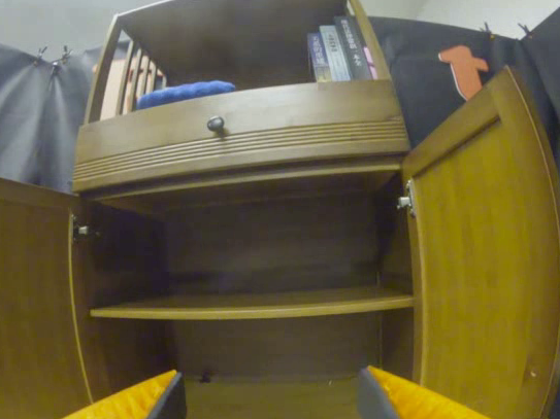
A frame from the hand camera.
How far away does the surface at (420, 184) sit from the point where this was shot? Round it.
41 cm
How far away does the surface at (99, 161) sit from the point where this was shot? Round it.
50 cm
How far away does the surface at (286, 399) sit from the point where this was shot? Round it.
72 cm
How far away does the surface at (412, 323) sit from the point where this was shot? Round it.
49 cm
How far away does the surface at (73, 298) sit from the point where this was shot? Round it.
46 cm
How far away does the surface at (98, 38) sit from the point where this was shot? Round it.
111 cm
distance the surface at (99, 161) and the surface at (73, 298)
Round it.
27 cm
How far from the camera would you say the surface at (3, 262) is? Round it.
33 cm
